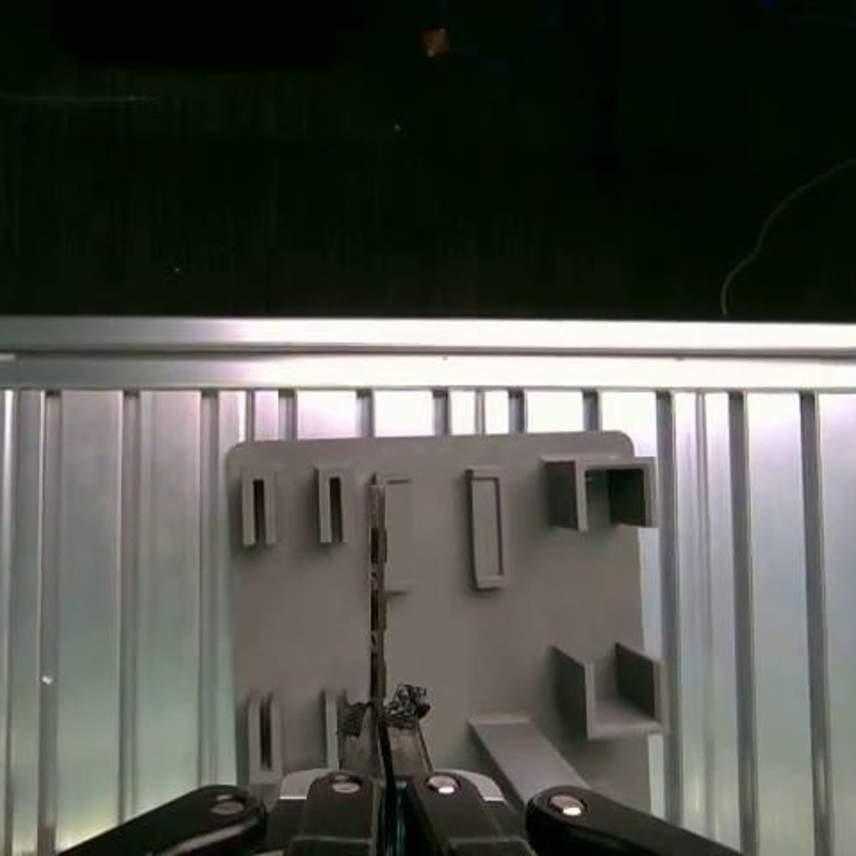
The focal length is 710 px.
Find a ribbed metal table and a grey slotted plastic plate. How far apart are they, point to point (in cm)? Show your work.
Ribbed metal table: at (86, 587), depth ~ 35.3 cm
Grey slotted plastic plate: at (523, 625), depth ~ 35.4 cm
Gap in the image plane ~ 22.0 cm
Depth gap = 35.4 - 35.3 = 0.1 cm
Total distance = sqrt(gap in the image plane**2 + depth gap**2) = sqrt(22.0**2 + 0.1**2) = 22.0 cm
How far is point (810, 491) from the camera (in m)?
0.372
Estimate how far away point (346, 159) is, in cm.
117.6
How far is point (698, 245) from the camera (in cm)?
119.9
